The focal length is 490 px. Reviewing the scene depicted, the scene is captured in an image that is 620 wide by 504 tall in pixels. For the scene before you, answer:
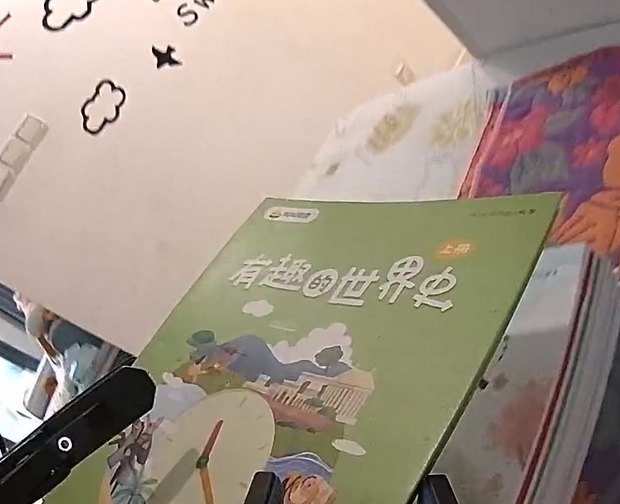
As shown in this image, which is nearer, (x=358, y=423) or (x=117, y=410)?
(x=358, y=423)

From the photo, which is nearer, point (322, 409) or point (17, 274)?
point (322, 409)

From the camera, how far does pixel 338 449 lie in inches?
5.19

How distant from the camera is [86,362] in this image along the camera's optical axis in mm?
1503

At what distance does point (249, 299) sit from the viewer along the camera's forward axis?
21.4 centimetres

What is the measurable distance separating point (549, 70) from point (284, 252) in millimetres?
330

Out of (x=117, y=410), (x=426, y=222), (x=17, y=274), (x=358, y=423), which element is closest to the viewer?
(x=358, y=423)

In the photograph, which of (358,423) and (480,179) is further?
(480,179)

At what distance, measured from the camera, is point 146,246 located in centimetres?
142.3

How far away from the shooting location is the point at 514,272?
0.486 feet

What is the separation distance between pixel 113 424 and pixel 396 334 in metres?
0.105

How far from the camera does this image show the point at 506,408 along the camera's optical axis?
6.82 inches

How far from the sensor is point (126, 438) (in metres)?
0.192

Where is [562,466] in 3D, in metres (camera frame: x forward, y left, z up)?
(0.173, -0.107, -0.086)

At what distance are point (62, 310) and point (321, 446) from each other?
4.538ft

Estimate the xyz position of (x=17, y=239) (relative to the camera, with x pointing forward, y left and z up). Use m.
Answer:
(1.245, 0.836, 0.079)

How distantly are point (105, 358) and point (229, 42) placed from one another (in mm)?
1127

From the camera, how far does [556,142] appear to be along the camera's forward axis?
1.075ft

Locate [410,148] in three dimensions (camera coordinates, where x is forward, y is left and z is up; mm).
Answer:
(525, -107, 116)

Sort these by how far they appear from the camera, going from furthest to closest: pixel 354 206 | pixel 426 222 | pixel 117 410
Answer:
pixel 354 206 → pixel 426 222 → pixel 117 410

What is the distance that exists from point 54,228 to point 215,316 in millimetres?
1292

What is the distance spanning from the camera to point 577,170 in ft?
0.975

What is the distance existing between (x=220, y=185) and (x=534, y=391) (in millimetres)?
1446
